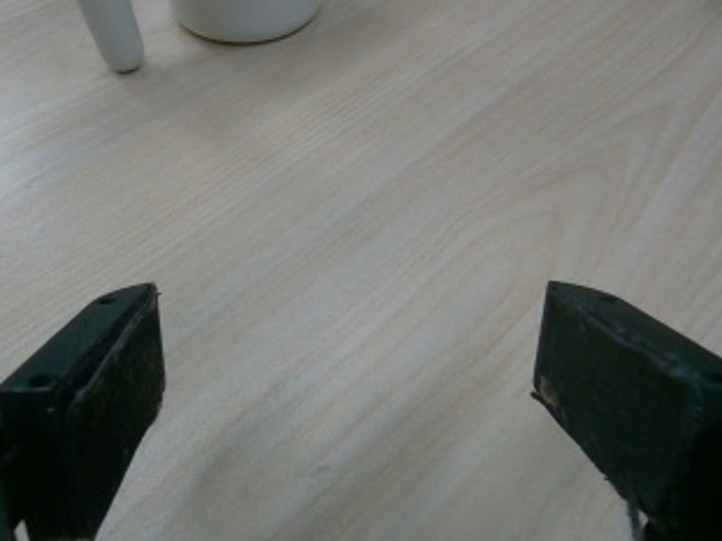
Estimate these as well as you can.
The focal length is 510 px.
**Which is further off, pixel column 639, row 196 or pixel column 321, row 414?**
Pixel column 639, row 196

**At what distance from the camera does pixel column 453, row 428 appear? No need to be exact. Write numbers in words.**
Thirteen centimetres

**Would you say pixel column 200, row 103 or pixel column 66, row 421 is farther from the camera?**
Pixel column 200, row 103

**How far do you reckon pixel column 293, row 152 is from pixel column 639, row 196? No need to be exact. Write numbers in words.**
Twelve centimetres

